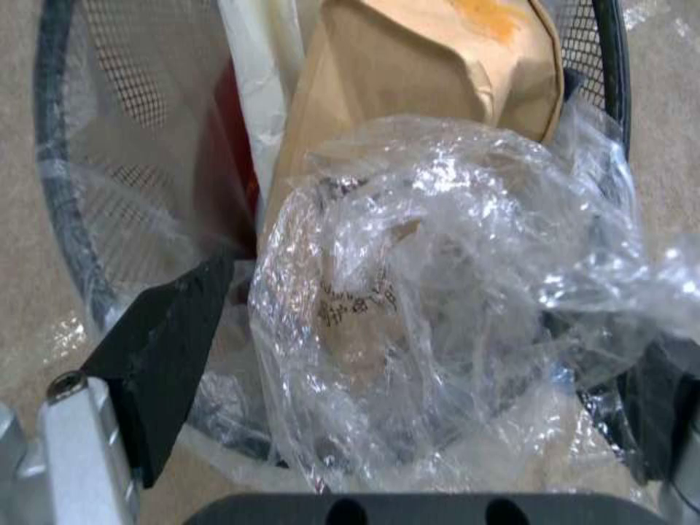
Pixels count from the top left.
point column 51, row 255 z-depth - 48.9 cm
